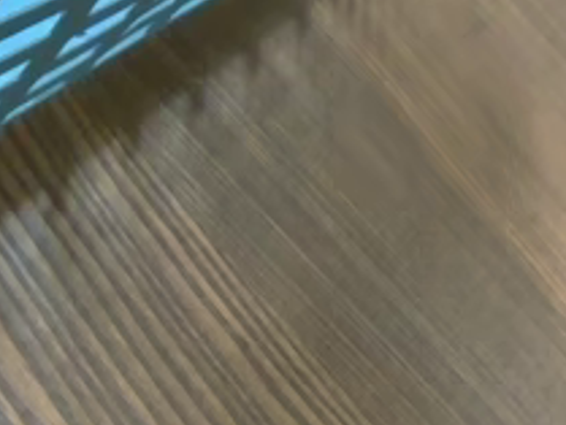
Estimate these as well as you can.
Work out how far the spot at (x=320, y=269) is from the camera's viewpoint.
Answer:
351 mm
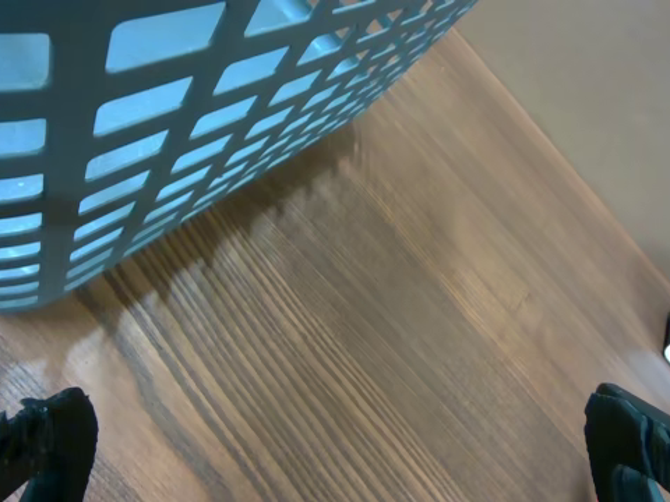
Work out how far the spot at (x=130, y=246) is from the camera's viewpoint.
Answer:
255 mm
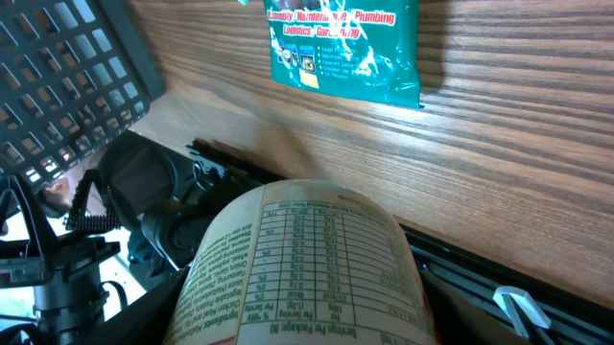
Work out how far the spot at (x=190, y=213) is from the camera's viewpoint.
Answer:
370 mm
